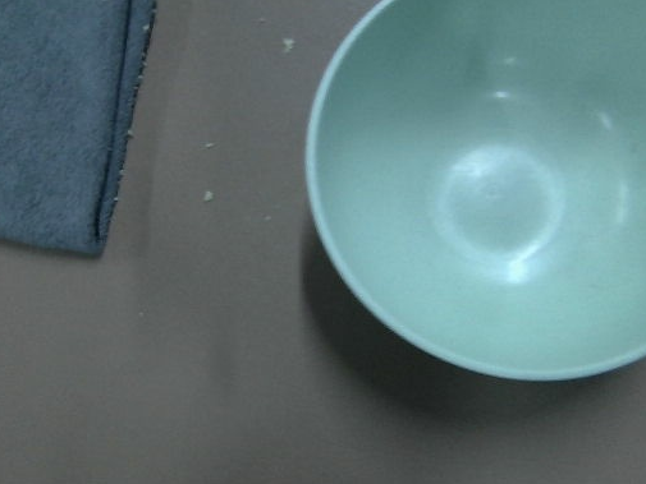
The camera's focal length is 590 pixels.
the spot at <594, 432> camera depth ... 219 millimeters
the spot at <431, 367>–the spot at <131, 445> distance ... 124 millimeters
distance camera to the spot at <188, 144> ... 251 millimeters
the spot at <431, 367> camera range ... 229 millimeters
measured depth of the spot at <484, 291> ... 221 millimeters
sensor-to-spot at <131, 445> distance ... 236 millimeters
